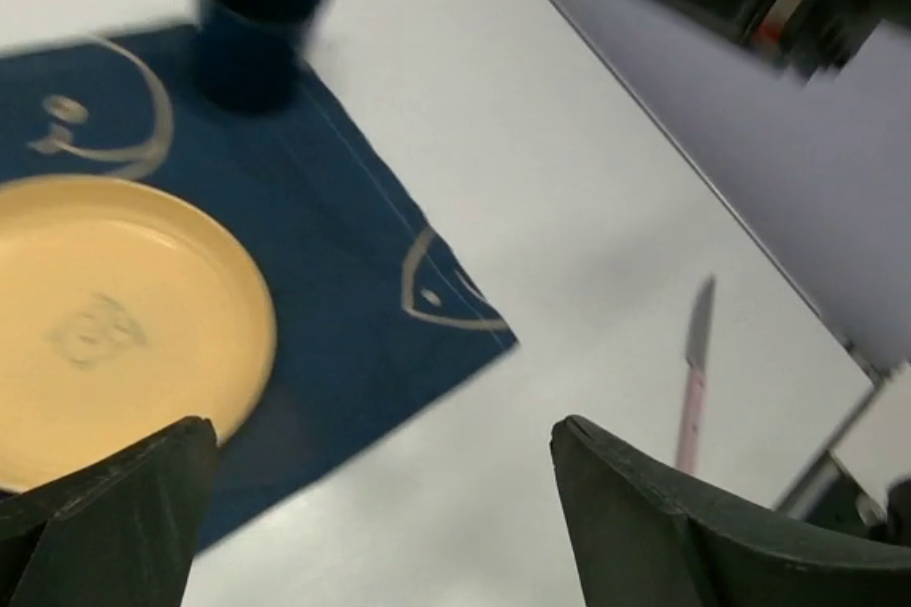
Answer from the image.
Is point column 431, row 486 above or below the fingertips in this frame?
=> below
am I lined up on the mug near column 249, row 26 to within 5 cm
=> no
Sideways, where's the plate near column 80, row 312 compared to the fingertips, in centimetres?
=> left by 18.6 cm
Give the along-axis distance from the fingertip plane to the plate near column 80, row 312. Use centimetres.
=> ~16.8 cm
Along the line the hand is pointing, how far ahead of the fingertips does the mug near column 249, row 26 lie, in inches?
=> ~13.4 in
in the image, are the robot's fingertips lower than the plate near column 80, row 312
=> yes
